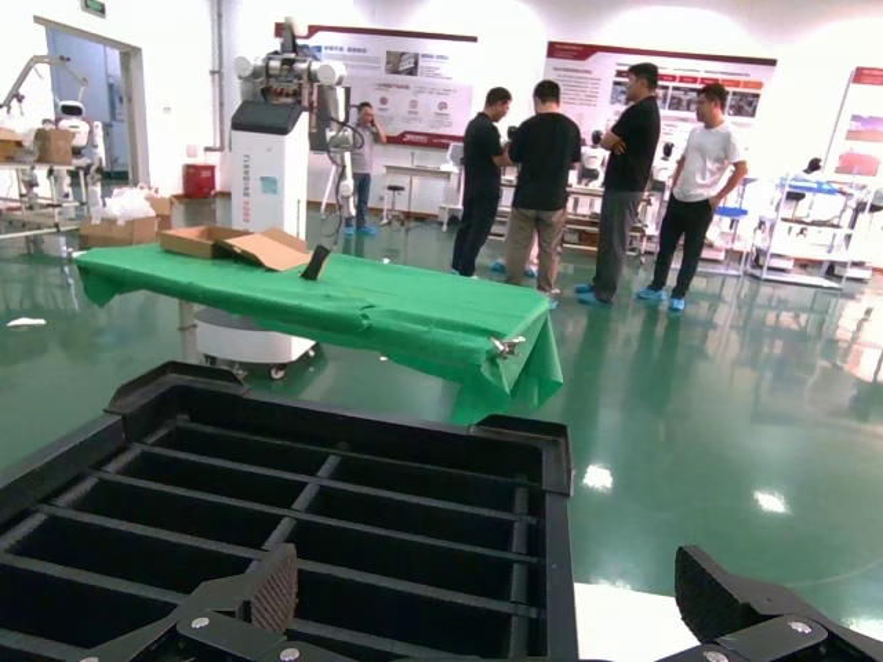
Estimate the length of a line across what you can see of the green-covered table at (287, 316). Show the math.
Real span: about 101.9 cm
Opposite edges: (82, 277), (561, 369)
Span in pixels = sqrt((561 - 82)^2 + (369 - 277)^2) = 488 px
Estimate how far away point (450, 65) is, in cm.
633.1
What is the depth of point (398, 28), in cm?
635.6
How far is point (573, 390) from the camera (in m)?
2.75
